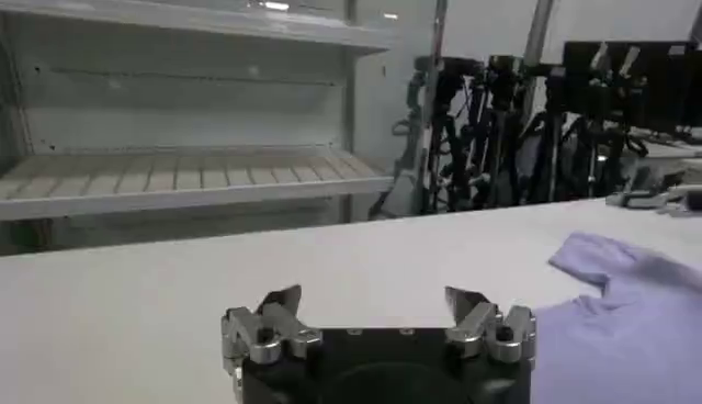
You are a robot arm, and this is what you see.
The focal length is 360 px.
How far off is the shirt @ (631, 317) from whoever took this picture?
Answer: 377 millimeters
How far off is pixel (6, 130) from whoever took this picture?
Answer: 892 millimeters
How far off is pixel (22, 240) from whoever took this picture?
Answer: 932 millimeters
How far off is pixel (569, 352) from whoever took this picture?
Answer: 321 millimeters
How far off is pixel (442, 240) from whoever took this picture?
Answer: 517 millimeters
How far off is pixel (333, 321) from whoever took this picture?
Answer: 343 millimeters
